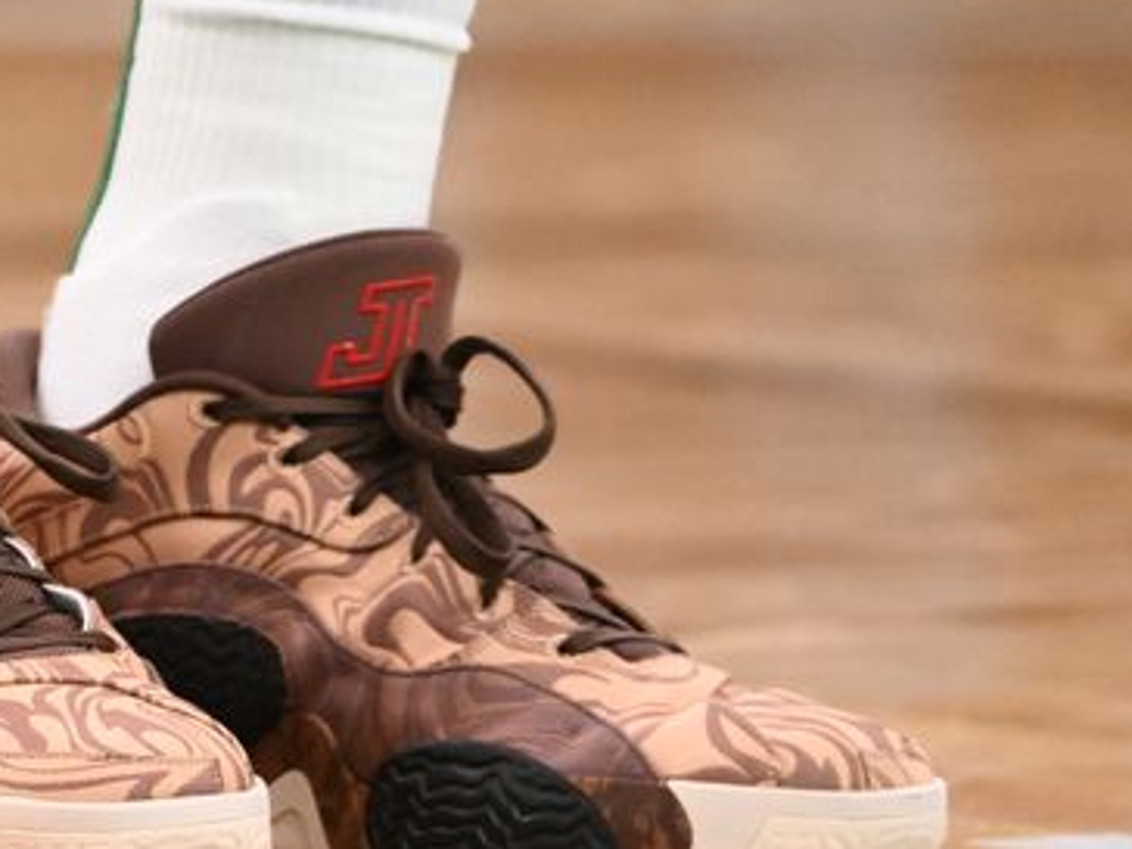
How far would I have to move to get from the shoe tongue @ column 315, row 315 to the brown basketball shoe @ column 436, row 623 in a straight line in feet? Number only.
0.4
